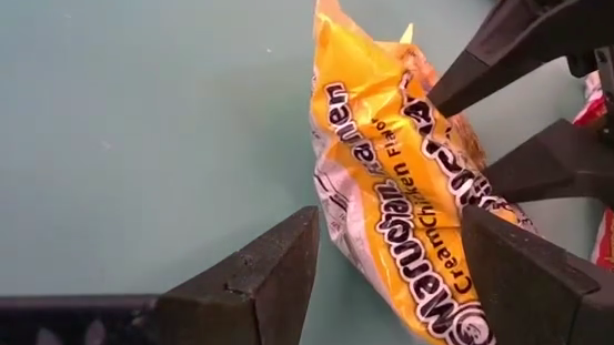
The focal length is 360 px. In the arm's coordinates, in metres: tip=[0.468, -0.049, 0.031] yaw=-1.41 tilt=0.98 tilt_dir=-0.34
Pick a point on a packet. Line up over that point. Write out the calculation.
Packet: pixel (398, 178)
Going straight down, the gripper lands at: (381, 225)
Offset right in the image: about 0.001 m
Offset up in the image: about 0.013 m
Image right, in the arm's axes = (cos(yaw), sin(yaw)) = (cos(-1.41), sin(-1.41)) = (0.160, -0.987)
Image up, in the arm's axes = (-sin(yaw), cos(yaw)) = (0.987, 0.160)
Move = offset right * image right + offset up * image up = 0.001 * (0.160, -0.987) + 0.013 * (0.987, 0.160) = (0.013, 0.001) m
New position = tip + move = (0.468, -0.049) + (0.013, 0.001) = (0.481, -0.048) m
Distance to move = sqrt(0.013^2 + 0.001^2) = 0.013 m
Lined up before the move (within 0.02 m)? 0.013 < 0.02, so yes
